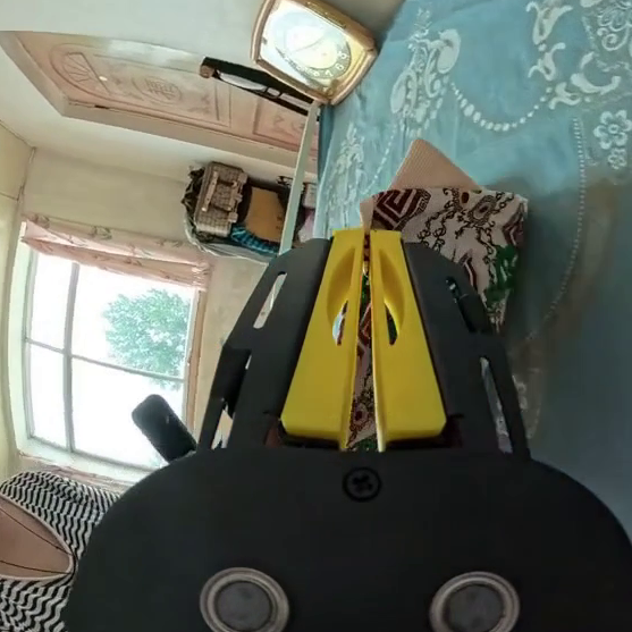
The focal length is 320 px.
How far would I have to move to get from the surface at <612, 297> to the surface at <565, 249> in a straight line? (Unit: m)
Estimated: 0.060 m.
What is the depth value of the surface at <86, 348>? (Unit: m)
The depth is 3.096 m.
The surface at <106, 364> is how far from the surface at <86, 348>? (Unit: m)
0.274 m or so.
Give me the range from the camera to the surface at <217, 224>. (Unit: m)
Somewhere near 2.247 m.
i need the depth for the surface at <452, 346>
(Unit: m)
0.074 m or so.
What is the Euclidean distance between the surface at <452, 346> and the surface at <217, 224>? (Unit: m)
About 2.400 m.
From where the camera stands, is the surface at <106, 364> or the surface at <565, 249> closer?
The surface at <565, 249> is nearer the lens.
